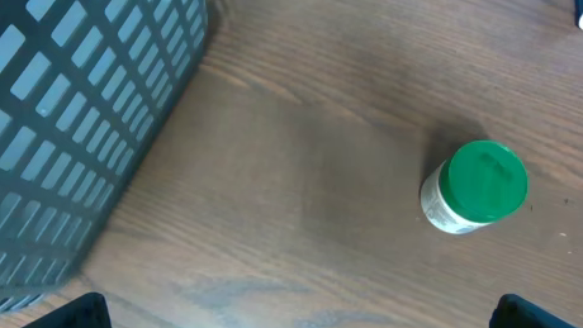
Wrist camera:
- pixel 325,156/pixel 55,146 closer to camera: pixel 55,146
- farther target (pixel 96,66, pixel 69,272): pixel 69,272
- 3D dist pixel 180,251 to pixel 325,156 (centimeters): 17.0
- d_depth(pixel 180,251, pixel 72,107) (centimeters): 13.4
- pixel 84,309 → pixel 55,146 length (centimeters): 20.2
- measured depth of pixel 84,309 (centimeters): 9.0
